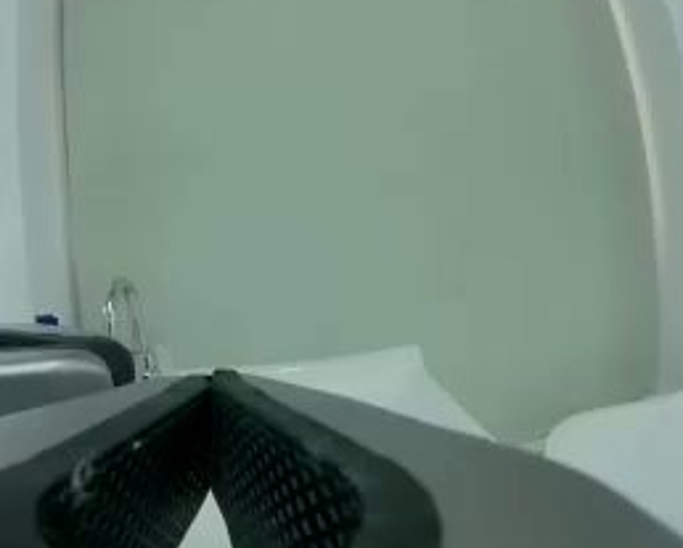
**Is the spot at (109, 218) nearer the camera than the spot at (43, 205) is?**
No.

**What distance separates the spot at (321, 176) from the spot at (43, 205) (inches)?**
Approximately 24.3 inches.

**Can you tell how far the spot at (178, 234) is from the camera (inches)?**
Approximately 32.5 inches.

